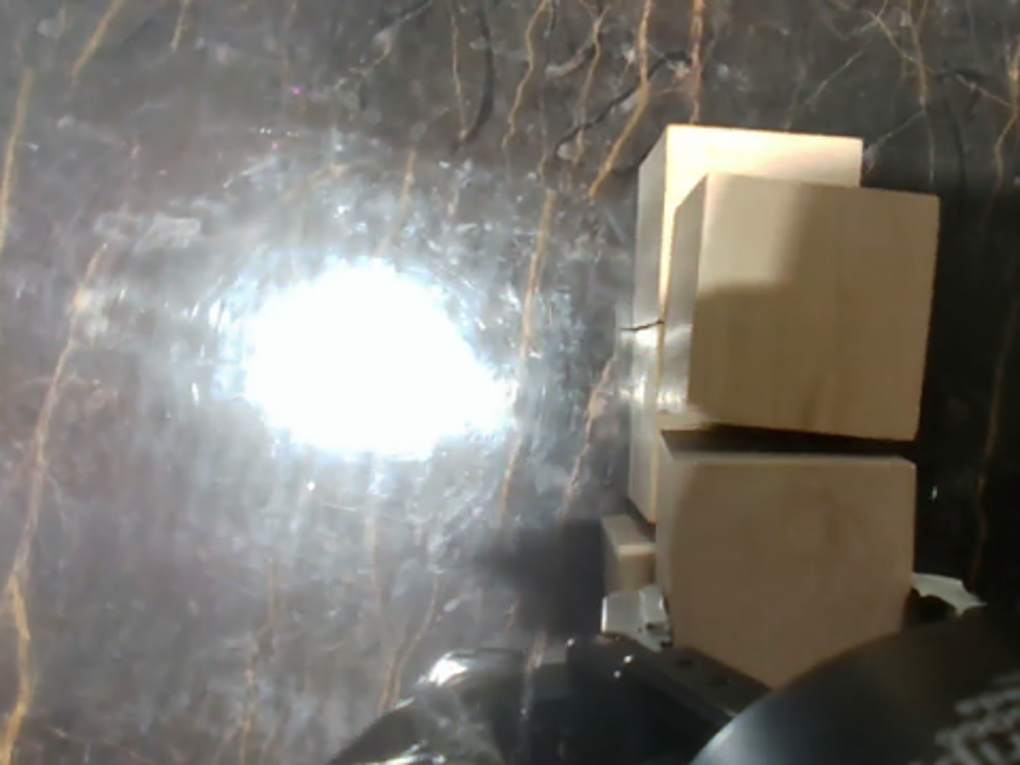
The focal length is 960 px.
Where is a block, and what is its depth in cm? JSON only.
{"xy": [801, 256], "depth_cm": 19.4}
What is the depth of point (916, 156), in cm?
29.7
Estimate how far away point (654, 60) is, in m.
0.29
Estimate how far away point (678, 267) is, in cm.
22.1
